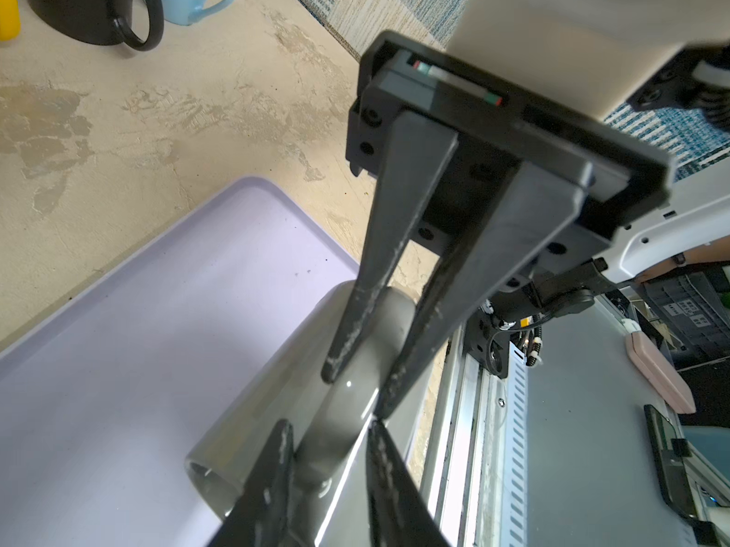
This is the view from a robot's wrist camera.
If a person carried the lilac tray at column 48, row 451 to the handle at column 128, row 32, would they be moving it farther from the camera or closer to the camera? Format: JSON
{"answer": "farther"}
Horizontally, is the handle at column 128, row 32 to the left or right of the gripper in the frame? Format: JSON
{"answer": "left"}
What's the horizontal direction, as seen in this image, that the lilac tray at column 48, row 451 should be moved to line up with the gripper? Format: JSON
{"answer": "right"}
